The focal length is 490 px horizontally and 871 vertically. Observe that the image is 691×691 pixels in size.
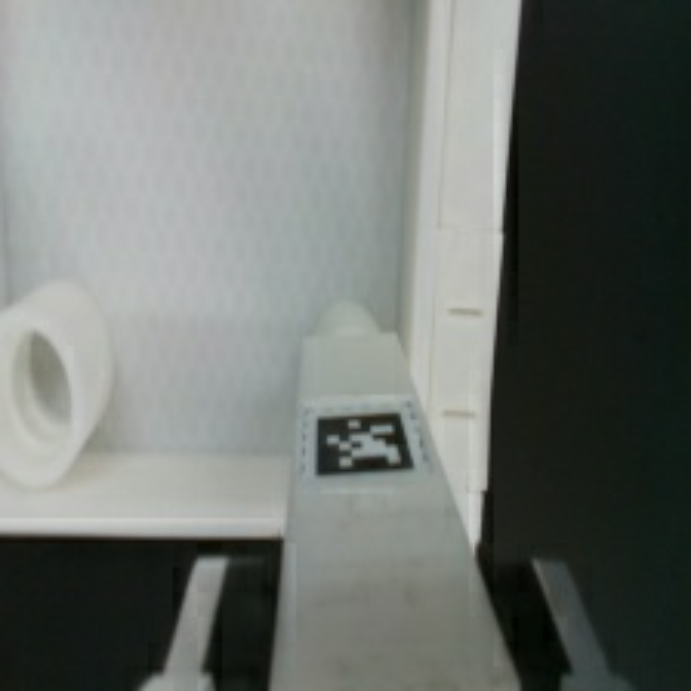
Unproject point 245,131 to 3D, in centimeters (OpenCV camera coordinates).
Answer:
(-3.7, -4.2, 17.3)

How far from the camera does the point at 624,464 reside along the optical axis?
0.204m

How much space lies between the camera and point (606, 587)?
21.2 centimetres

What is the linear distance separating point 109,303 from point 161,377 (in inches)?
0.92

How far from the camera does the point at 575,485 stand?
0.204 m

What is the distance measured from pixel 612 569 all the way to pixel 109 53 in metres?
0.228

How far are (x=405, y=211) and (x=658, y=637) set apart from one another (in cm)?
16.0

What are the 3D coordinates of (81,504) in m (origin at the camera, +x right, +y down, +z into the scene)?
(-0.087, 0.030, 0.159)

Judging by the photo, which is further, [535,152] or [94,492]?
[535,152]

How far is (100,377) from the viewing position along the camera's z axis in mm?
163

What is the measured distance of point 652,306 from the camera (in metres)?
0.197

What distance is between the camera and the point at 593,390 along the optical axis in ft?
0.653

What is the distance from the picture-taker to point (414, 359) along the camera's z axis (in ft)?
0.537

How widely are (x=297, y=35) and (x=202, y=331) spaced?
0.228 ft

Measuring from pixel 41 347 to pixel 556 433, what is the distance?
196 mm

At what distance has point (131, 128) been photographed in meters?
0.170

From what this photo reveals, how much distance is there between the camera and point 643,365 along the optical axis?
19.9cm

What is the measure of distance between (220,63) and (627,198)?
0.156 meters

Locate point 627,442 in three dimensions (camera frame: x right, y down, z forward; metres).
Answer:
(0.115, 0.024, 0.203)

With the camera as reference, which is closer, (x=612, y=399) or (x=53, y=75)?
(x=53, y=75)
